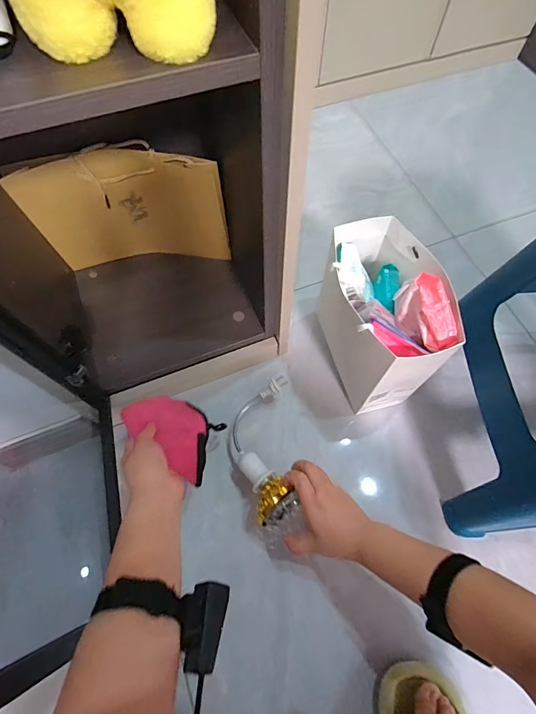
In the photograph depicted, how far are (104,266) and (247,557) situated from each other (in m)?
0.586

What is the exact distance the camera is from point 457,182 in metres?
0.957

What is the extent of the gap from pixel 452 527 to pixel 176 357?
21.21 inches

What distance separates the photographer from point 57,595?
0.625 metres

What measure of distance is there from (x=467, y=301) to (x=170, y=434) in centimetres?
44.7

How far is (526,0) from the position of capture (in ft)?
3.207

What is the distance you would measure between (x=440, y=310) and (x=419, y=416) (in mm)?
254

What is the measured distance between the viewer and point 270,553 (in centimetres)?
59.9

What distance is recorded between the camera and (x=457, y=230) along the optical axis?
977 millimetres

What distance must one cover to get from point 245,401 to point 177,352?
15.0cm

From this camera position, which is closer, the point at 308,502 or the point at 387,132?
the point at 308,502

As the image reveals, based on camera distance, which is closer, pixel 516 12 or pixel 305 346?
pixel 305 346

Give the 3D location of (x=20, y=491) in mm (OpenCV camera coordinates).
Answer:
(-407, 221, 633)

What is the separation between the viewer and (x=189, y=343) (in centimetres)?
69.2

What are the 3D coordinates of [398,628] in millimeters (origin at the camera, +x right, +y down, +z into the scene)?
(200, 415, 594)

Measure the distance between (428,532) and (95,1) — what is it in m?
0.719

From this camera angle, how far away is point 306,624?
1.853ft

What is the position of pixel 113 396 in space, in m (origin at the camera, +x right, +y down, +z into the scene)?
(-0.256, 0.064, 0.633)

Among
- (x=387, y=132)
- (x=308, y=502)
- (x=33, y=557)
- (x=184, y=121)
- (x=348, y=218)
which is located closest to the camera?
(x=308, y=502)

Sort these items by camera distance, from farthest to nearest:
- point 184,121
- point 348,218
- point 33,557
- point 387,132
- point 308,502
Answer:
point 387,132 > point 348,218 > point 33,557 > point 184,121 > point 308,502

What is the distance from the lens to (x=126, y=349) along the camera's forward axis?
66.6cm

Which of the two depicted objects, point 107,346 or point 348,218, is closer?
point 107,346

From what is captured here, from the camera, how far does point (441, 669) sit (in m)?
0.559
